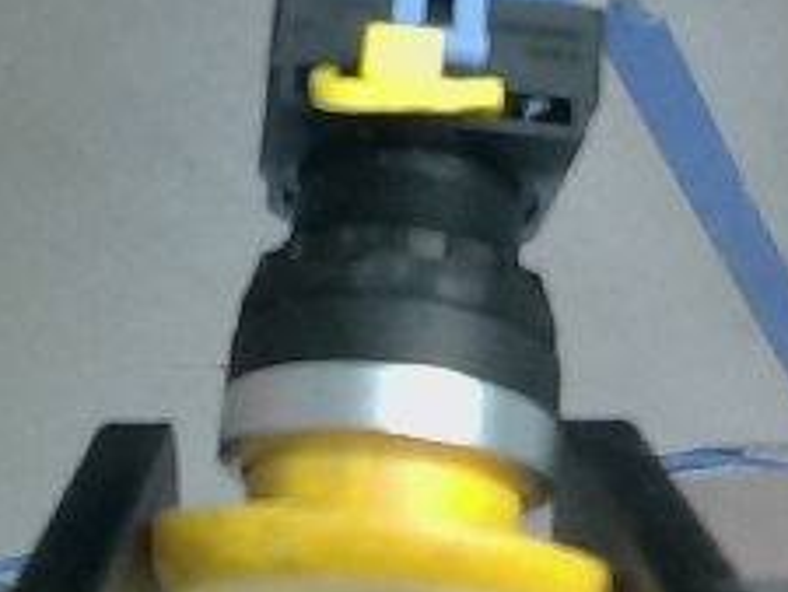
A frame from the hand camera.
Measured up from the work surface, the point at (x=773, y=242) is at 0.0 cm.
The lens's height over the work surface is 13.9 cm.
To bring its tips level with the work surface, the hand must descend 8.3 cm.
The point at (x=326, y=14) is 5.5 cm above the work surface.
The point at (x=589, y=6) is 5.2 cm above the work surface.
